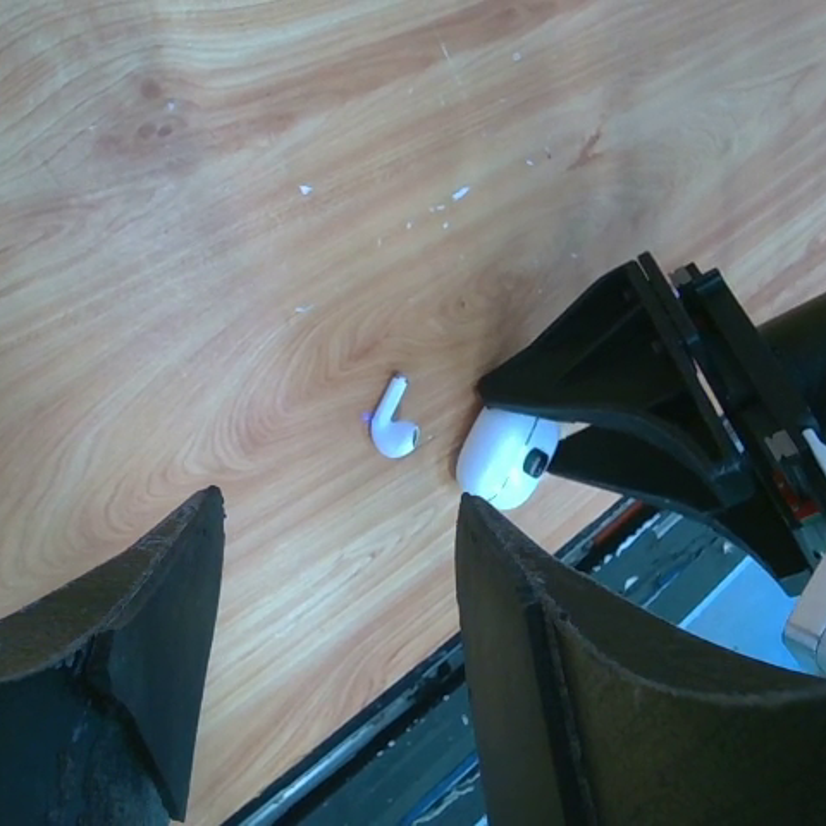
Prompt: Is the earbud on the left or right of the gripper as seen in the photo? Reply in plain English.
Response: The earbud lies to the gripper's right.

Prompt: Going 14 centimetres along the direction the fingers point: short of the earbud still? Yes or no?
Response: No.

